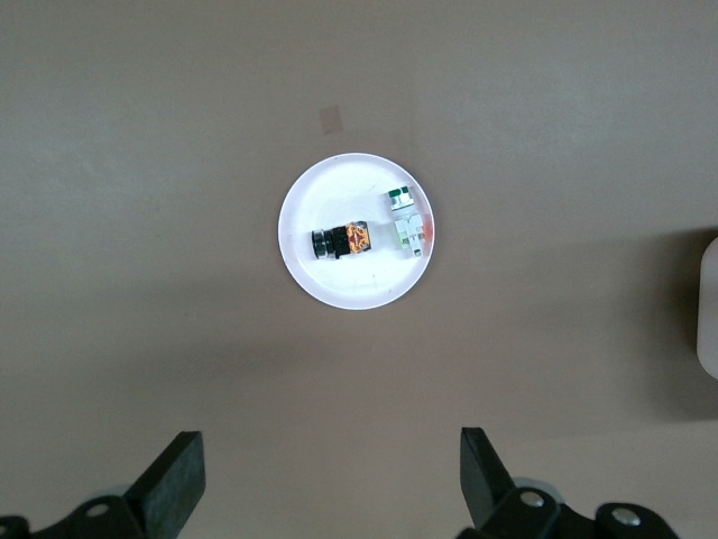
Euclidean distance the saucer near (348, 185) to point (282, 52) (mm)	168
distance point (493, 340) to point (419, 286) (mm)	119
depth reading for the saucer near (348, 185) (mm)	518
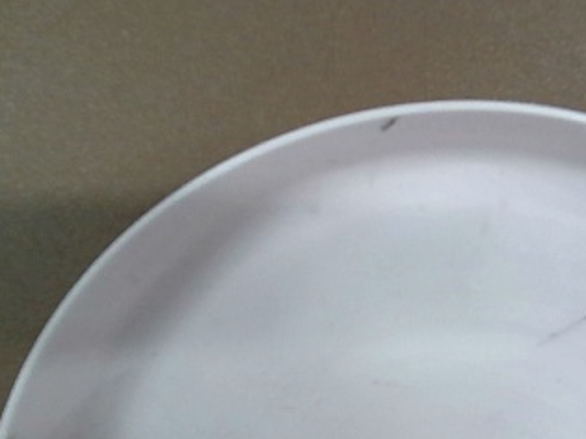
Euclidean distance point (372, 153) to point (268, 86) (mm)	25
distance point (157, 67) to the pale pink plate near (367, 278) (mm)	58
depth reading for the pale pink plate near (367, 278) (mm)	142
